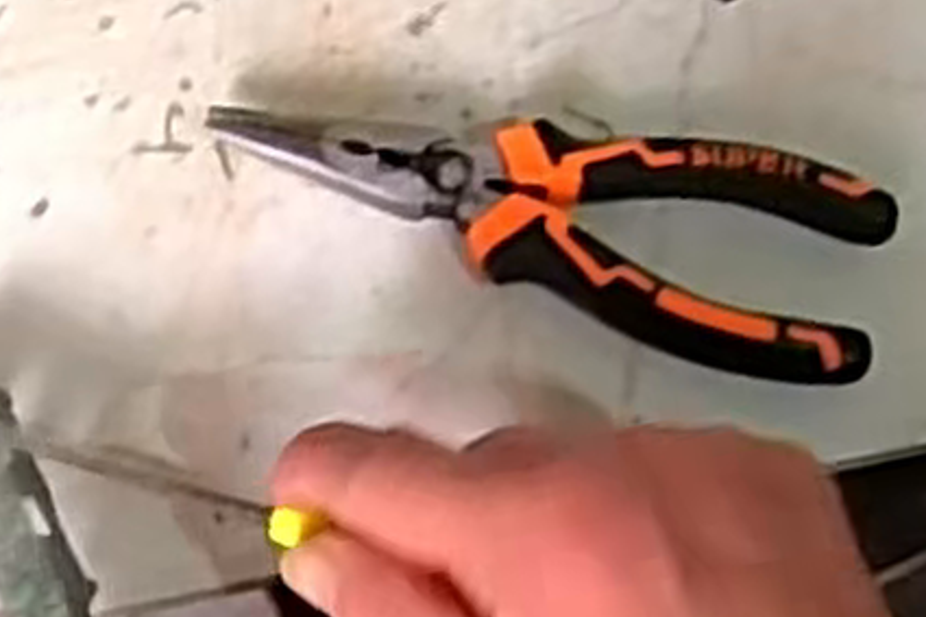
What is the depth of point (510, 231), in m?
0.403
